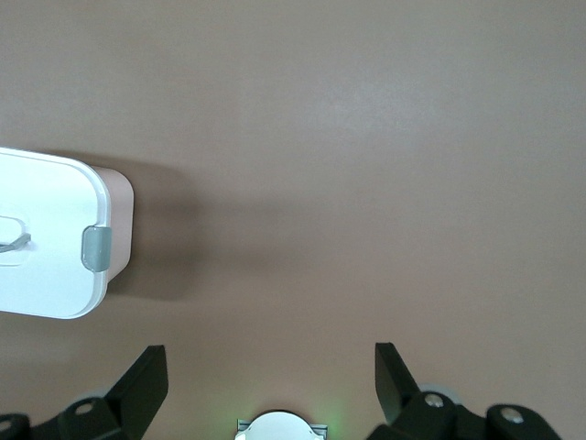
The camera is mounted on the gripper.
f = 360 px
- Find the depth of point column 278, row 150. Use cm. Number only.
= 61.8
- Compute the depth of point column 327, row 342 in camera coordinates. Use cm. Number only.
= 68.8
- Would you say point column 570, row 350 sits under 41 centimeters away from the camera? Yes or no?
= no
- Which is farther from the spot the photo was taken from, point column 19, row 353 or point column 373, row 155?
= point column 19, row 353
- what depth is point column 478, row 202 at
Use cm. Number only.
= 62.3
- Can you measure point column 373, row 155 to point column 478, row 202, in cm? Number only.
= 20.6
